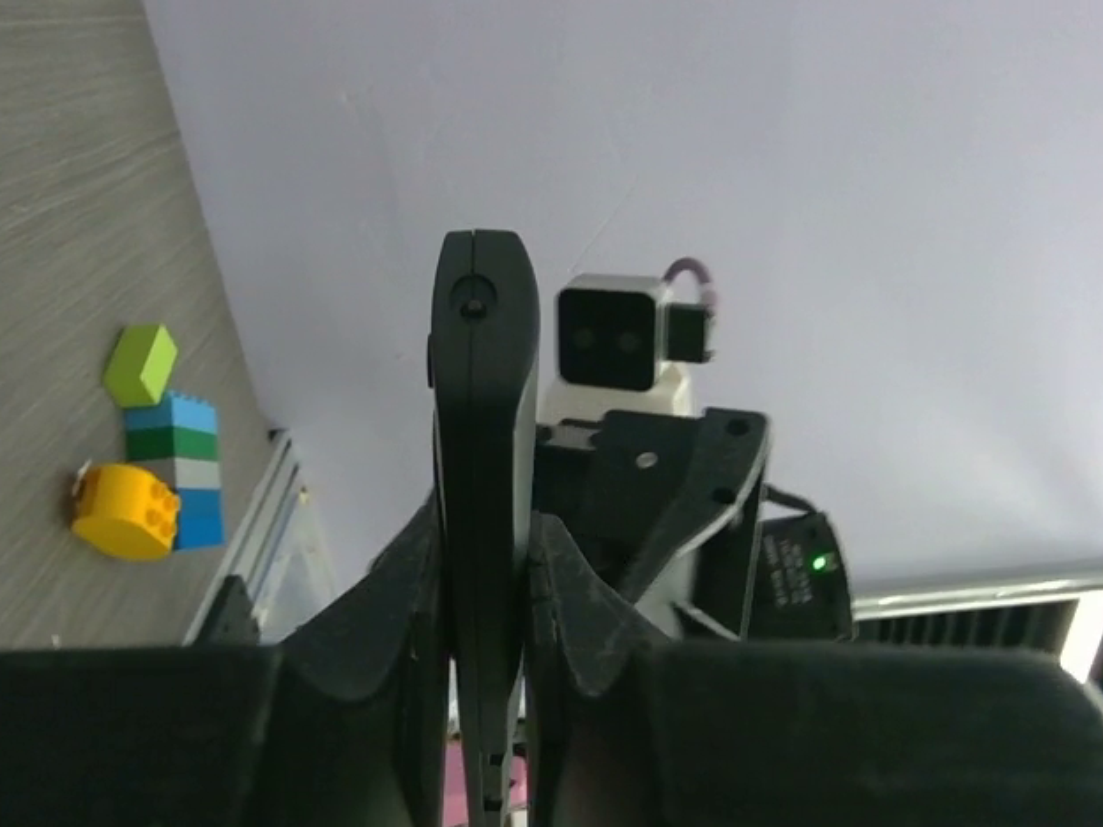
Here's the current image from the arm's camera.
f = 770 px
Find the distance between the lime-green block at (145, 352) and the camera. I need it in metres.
0.472 metres.
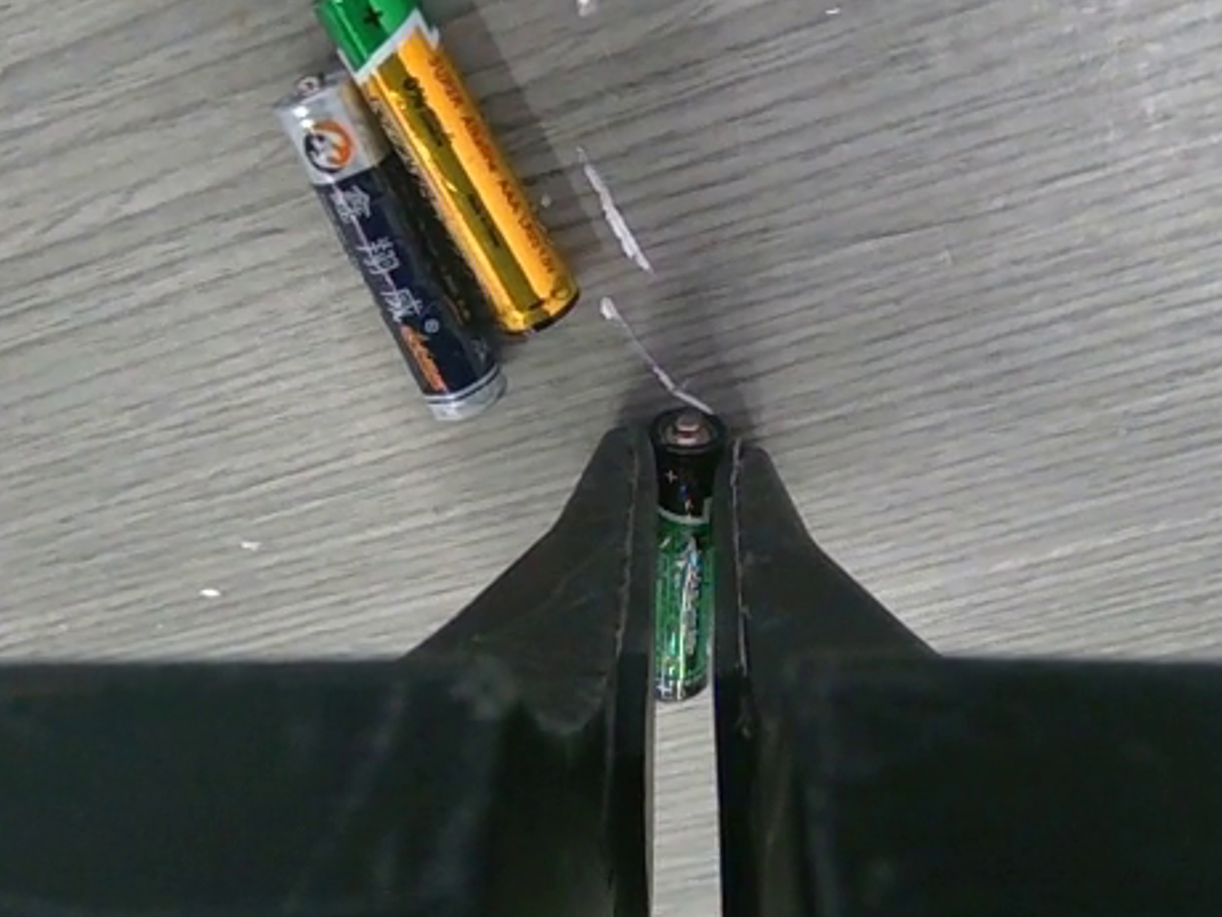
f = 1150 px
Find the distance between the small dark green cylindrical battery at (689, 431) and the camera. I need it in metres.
0.140 metres.
